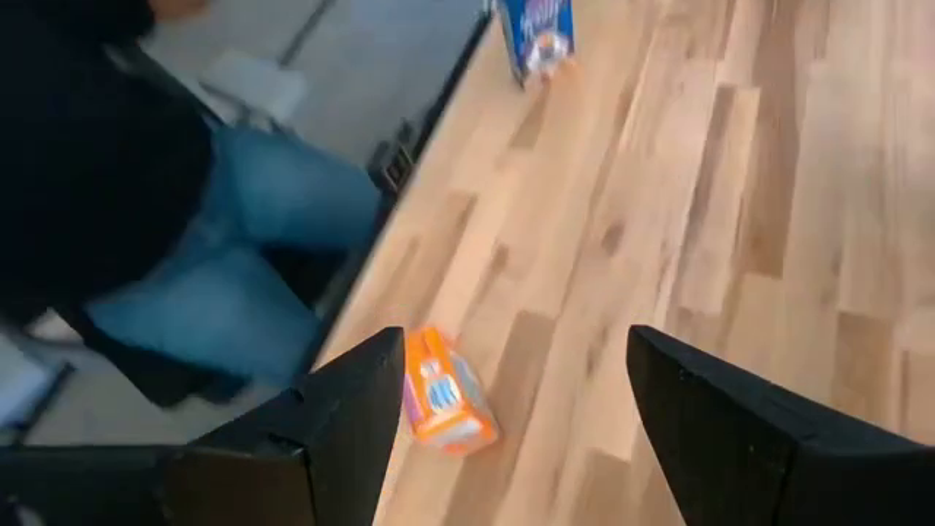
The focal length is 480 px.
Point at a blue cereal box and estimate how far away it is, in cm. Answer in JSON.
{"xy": [531, 28], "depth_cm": 53.5}
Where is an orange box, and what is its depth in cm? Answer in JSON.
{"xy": [446, 408], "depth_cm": 31.2}
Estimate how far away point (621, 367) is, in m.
0.420
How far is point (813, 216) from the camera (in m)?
0.441
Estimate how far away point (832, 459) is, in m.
0.051
